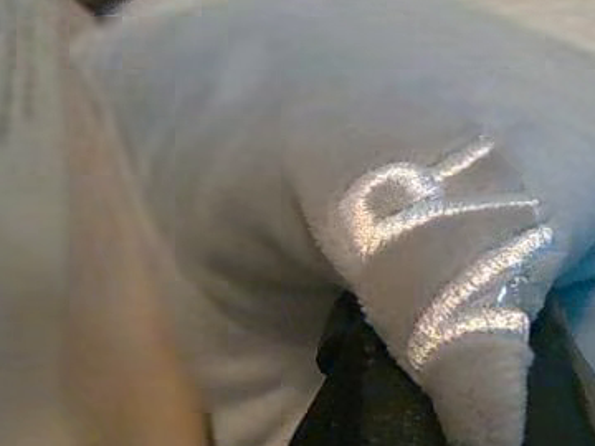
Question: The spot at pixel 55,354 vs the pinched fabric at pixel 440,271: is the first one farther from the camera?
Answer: yes

